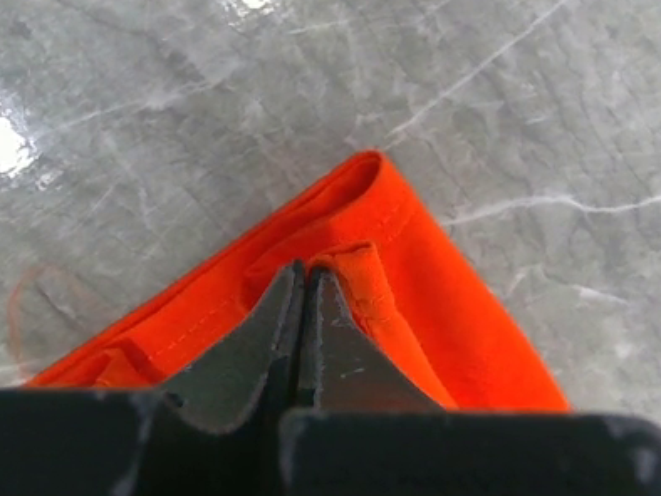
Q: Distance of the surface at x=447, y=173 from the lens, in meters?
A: about 0.199m
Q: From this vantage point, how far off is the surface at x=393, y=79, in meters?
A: about 0.185m
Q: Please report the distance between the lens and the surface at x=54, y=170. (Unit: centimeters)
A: about 17.1cm
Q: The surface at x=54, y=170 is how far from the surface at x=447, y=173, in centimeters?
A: about 11.1cm
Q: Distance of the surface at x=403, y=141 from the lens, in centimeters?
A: about 19.2cm
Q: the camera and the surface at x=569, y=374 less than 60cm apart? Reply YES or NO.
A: YES
